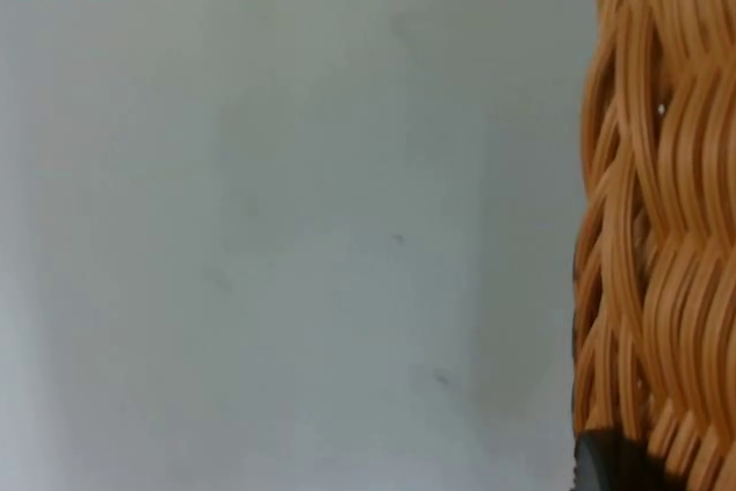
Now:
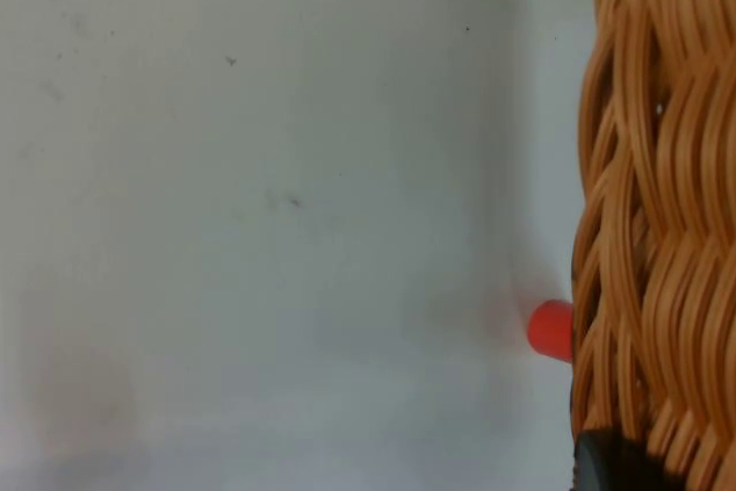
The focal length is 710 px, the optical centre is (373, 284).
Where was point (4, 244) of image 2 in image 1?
[154, 448]
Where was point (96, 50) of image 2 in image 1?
[269, 232]
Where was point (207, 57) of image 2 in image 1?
[376, 234]
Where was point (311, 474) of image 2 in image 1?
out of view
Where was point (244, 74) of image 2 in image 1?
[410, 250]
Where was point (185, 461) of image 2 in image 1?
out of view
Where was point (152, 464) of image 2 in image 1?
out of view
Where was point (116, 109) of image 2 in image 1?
[283, 294]
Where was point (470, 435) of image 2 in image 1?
out of view
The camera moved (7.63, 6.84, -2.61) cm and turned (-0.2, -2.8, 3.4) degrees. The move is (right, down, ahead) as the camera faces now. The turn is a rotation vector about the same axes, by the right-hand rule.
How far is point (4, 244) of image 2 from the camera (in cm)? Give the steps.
Same point in image 1: (154, 448)
Lens distortion: small
Without the rotation = (154, 448) rotated by (0.2, 2.8, -3.4) degrees = (201, 455)
Parallax in y = 455 - 244 = 211 px
Pixels from centre = 455 - 284 = 171 px
Depth = (focal length * move down - pixels from centre * move ahead) / parallax = (710 * 6.84 - 171 * (-2.61)) / 211 = (4856.4 - (-446.31)) / 211 = 5302.71 / 211 = 25.1 cm
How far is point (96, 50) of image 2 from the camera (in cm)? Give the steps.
Same point in image 1: (269, 232)
Lens distortion: small
Without the rotation = (269, 232) rotated by (0.2, 2.8, -3.4) degrees = (301, 235)
Parallax in x = 301 - 96 = 205 px
Pixels from centre = 301 - 373 = -72 px
Depth = (focal length * move right - pixels from centre * move ahead) / parallax = (710 * 7.63 - (-72) * (-2.61)) / 205 = (5417.3 - 187.92) / 205 = 5229.38 / 205 = 25.5 cm
